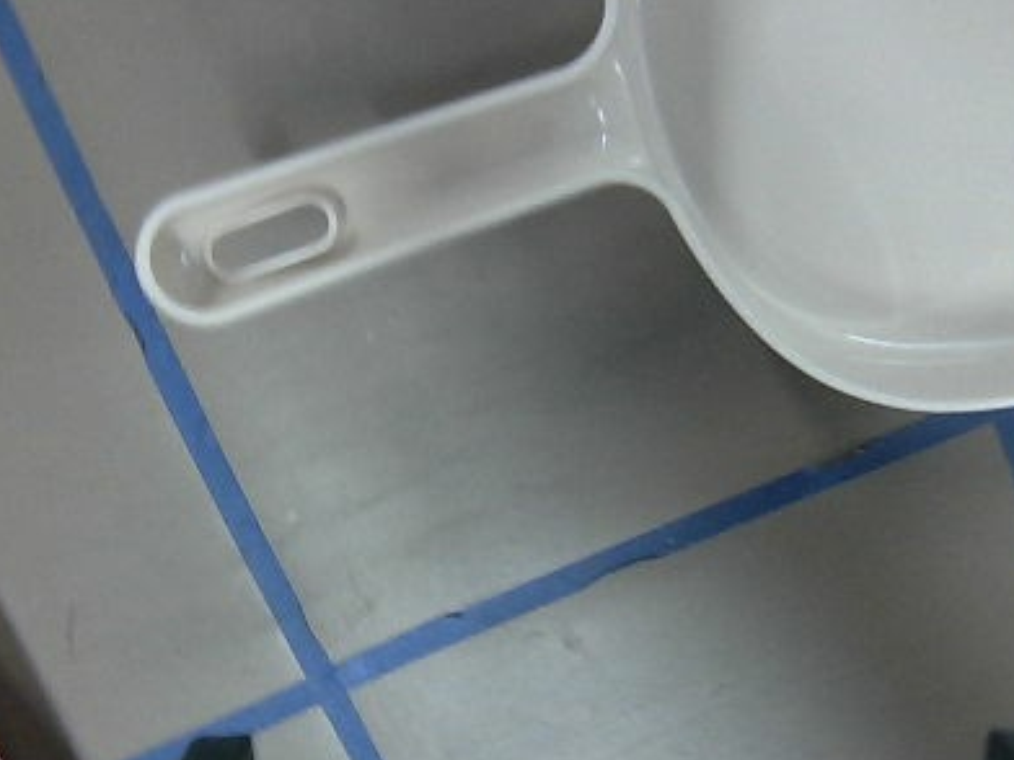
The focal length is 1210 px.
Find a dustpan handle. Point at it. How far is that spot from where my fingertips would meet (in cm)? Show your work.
Where the fingertips would meet: pixel (620, 743), depth ≈ 15.9 cm
Dustpan handle: pixel (234, 246), depth ≈ 30.4 cm
Ahead = object depth - fingertip depth = 30.4 - 15.9 = 14.5 cm
Right of the fingertips ≈ -8.7 cm
Down from the fingertips ≈ -9.0 cm
Straight-line distance = √(ahead² + right² + down²) = √(14.5² + (-8.7)² + (-9.0)²) = 19.2 cm
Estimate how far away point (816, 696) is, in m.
0.40
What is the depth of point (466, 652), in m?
0.40
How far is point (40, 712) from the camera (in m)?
0.40
